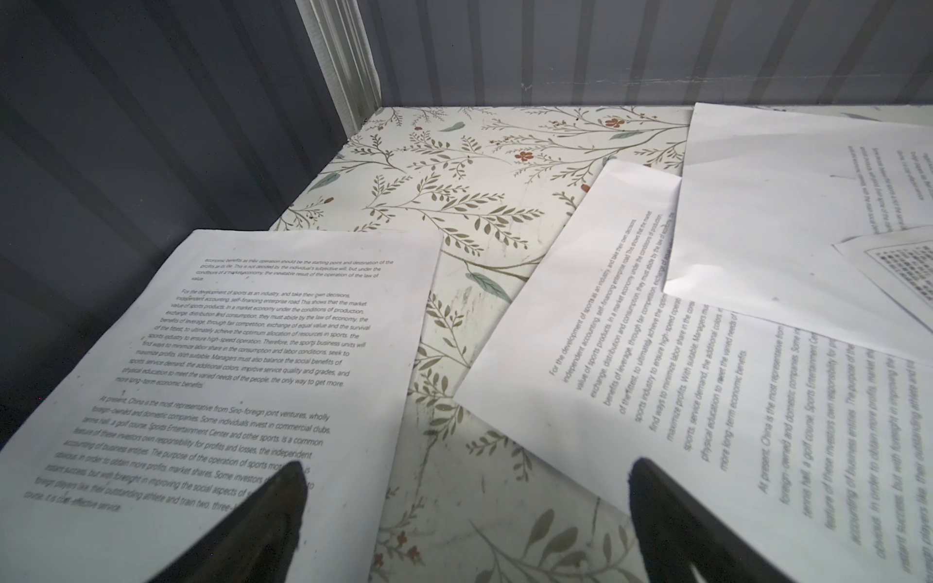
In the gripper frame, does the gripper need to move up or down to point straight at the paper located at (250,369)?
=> down
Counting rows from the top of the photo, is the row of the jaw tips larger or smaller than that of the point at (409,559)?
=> smaller
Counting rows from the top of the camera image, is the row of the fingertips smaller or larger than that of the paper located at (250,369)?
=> larger
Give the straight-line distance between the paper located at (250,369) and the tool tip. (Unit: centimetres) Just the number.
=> 15.0
